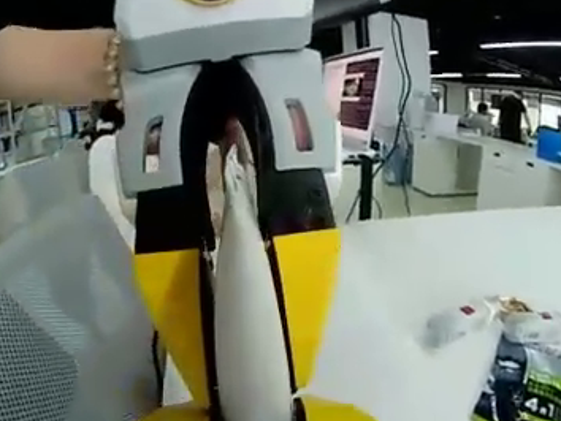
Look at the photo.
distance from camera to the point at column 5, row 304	18.0 cm
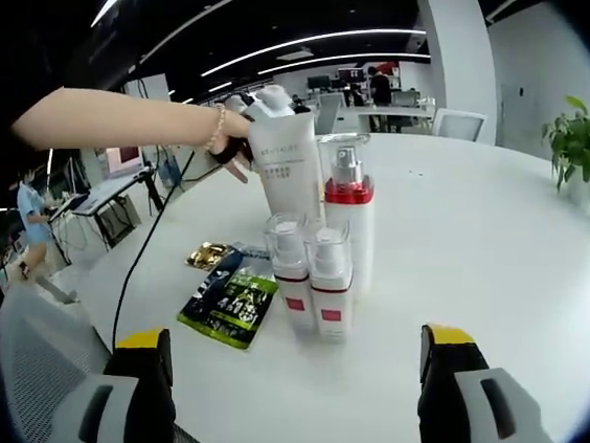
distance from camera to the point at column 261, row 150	18.2 cm
